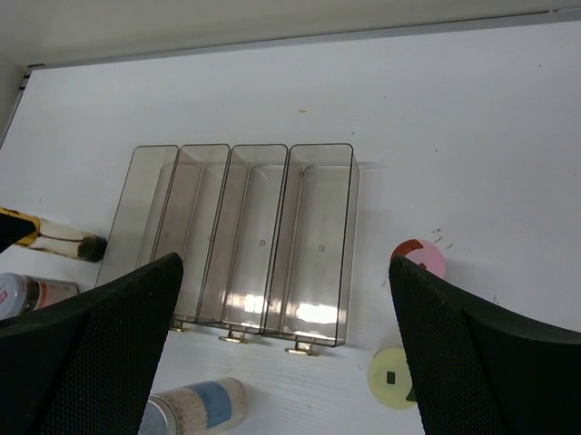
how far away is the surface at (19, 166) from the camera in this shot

26.0 in

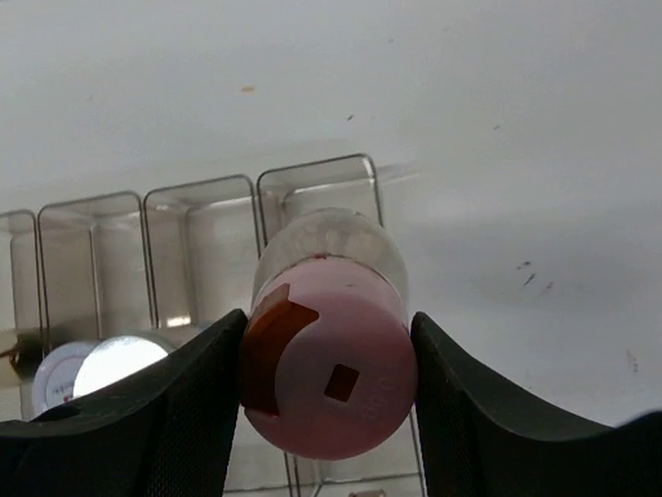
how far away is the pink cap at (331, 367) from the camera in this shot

4.9 in

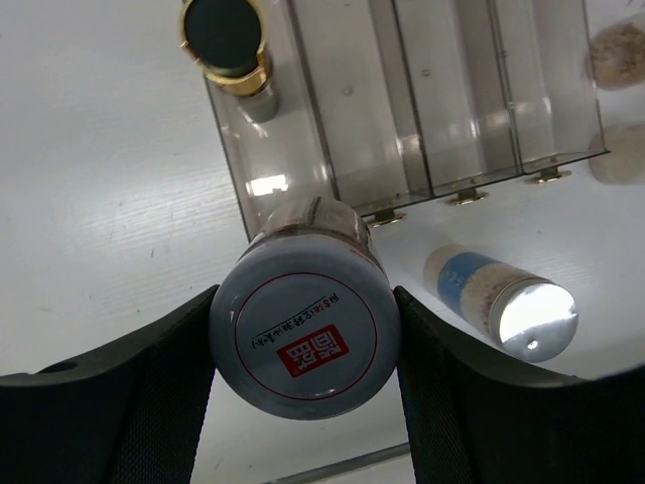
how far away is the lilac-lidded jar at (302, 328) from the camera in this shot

4.7 in

